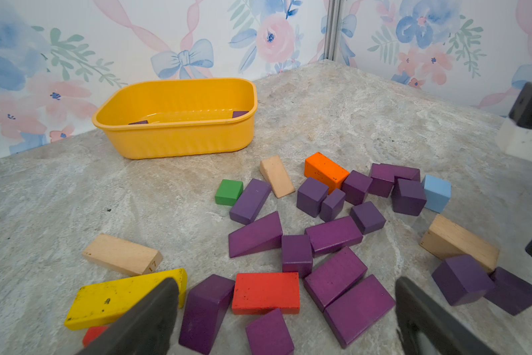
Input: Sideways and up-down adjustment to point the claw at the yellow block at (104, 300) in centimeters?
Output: left 16.1 cm / down 10.5 cm
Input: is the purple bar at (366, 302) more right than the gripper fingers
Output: yes
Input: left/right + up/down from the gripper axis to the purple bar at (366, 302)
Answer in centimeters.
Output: right 7.0 cm / down 10.9 cm
